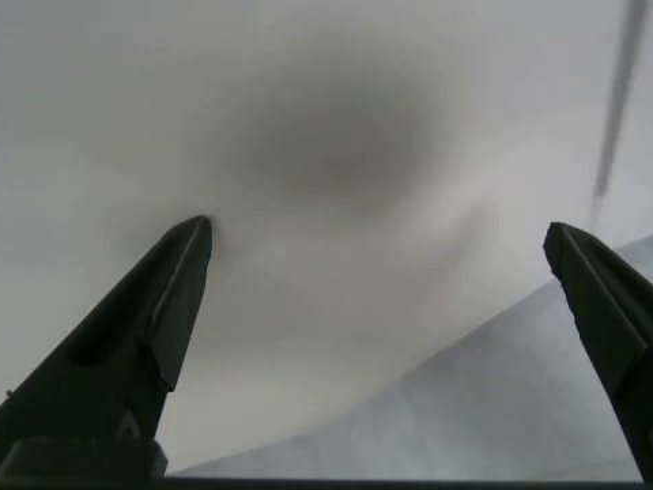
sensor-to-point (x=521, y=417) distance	54.3 cm
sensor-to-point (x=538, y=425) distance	53.2 cm
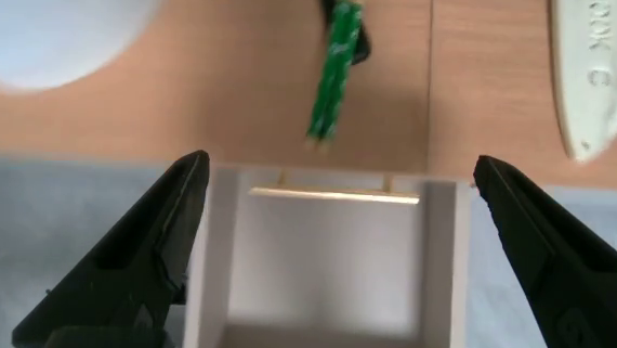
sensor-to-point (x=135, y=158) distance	19.7 cm
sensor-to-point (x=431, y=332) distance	52.7 cm
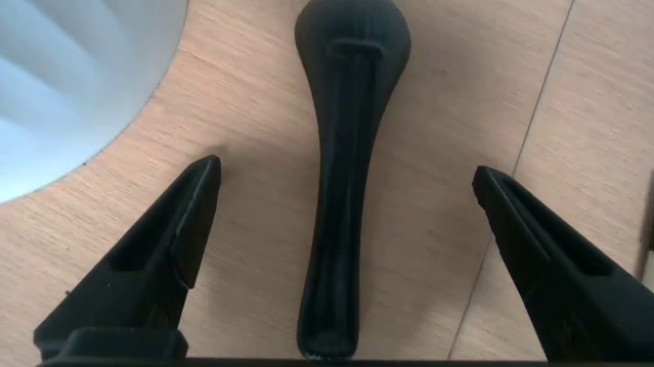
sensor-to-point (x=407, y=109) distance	14.5 cm
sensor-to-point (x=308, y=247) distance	13.7 cm
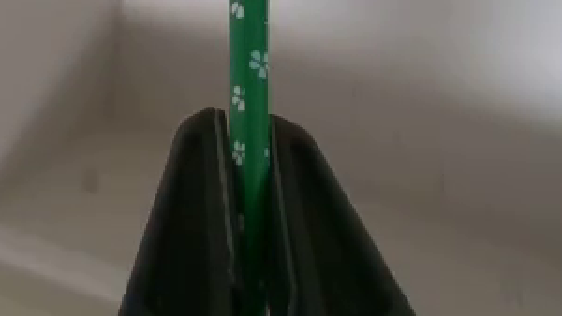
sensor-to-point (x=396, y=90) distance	31.3 cm
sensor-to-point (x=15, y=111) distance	22.9 cm
